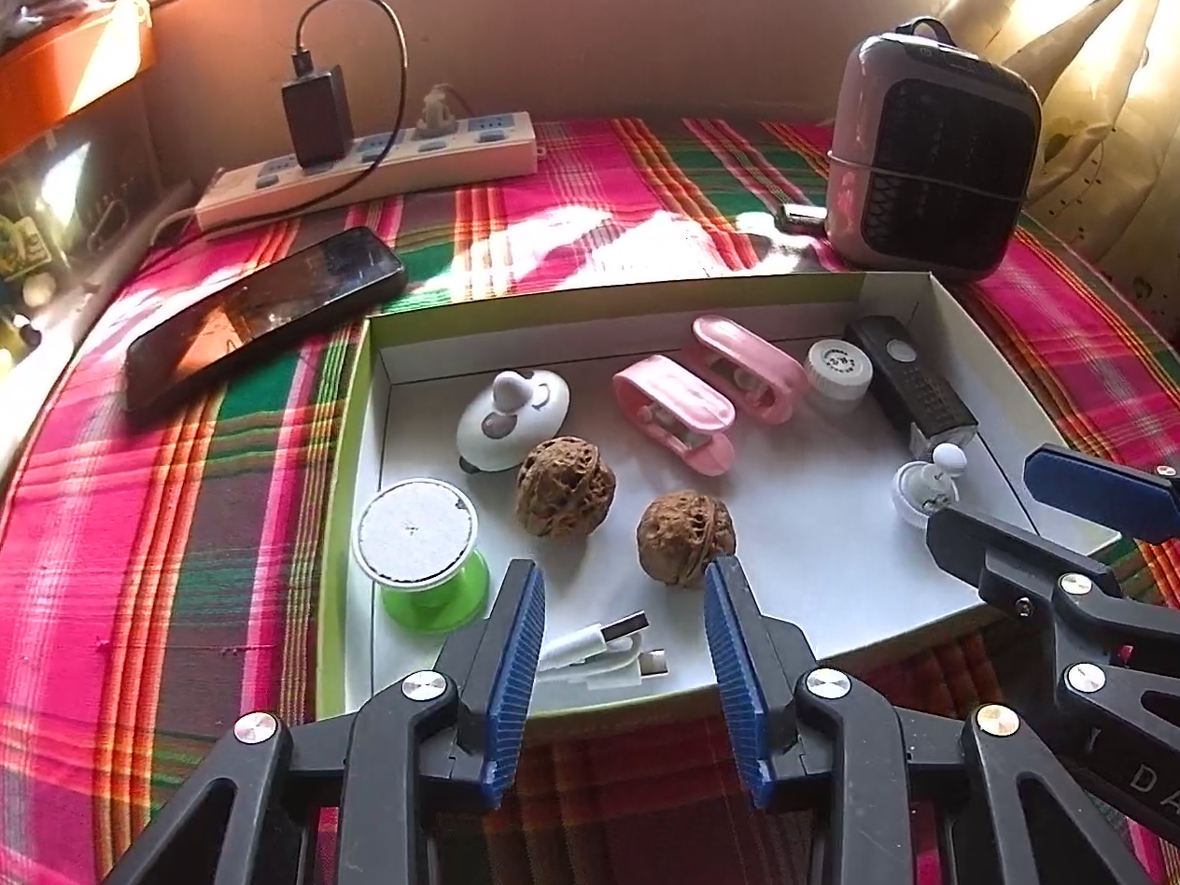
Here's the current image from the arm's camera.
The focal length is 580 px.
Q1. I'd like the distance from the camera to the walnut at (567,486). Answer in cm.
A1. From the lens, the walnut at (567,486) is about 16.3 centimeters away.

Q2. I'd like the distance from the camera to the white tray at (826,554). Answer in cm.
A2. From the lens, the white tray at (826,554) is about 17.6 centimeters away.

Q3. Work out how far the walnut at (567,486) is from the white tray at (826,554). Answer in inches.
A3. Measured point to point, the walnut at (567,486) and the white tray at (826,554) are 3.4 inches apart.

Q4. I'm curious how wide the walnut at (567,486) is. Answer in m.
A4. Measured across, the walnut at (567,486) comes to 0.029 meters.

